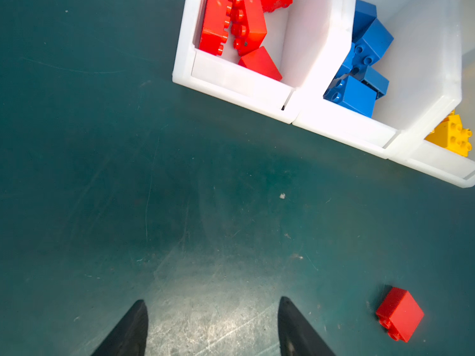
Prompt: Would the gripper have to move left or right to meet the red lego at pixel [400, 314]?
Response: right

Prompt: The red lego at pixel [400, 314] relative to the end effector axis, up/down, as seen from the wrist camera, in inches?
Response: down: 5.3

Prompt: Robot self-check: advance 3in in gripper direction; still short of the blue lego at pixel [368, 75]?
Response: yes

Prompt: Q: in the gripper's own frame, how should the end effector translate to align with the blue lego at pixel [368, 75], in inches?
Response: right: 6.5, up: 2.9

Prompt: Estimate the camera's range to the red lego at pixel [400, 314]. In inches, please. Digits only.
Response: 8.7

